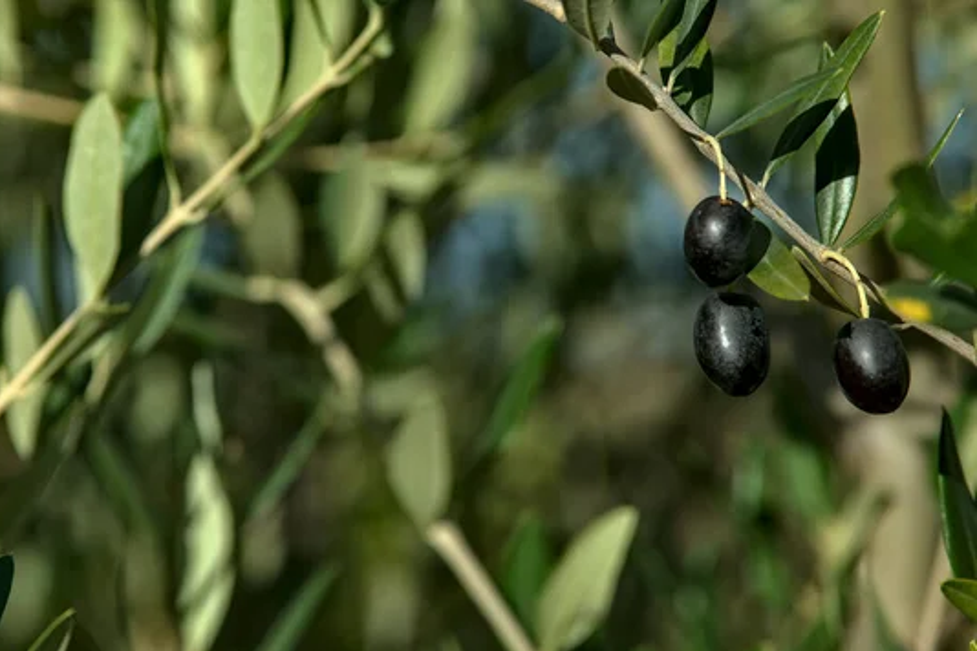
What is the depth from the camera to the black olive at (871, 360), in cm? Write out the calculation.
Edges: (871, 317), (871, 414)
Physical size across the view ≈ 2.1 cm
Size in pixels = 414 − 317 = 97 px
Focal length ≈ 3540 px
Distance = focal length × physical size / size in pixels = 3540 × 2.1 / 97 = 76.6 cm
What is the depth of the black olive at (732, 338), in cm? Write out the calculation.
Edges: (730, 291), (730, 396)
Physical size across the view ≈ 2.3 cm
Size in pixels = 396 − 291 = 105 px
Distance = focal length × physical size / size in pixels = 3540 × 2.3 / 105 = 77.5 cm
